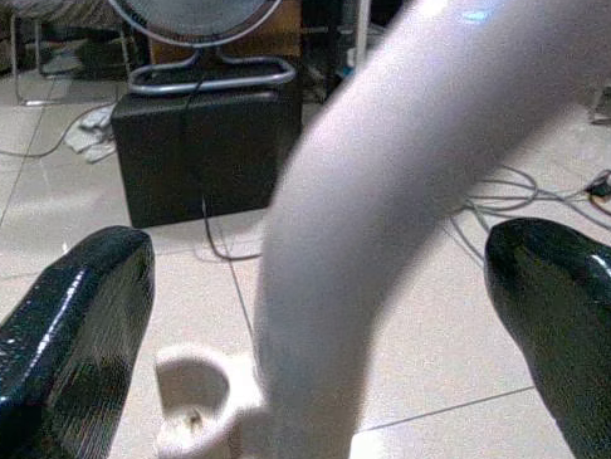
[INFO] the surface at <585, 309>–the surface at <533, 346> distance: 0.017 metres.
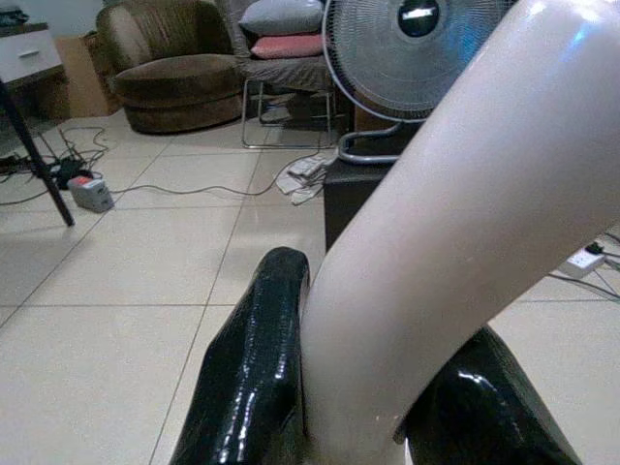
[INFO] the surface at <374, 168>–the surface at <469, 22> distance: 0.368 metres.
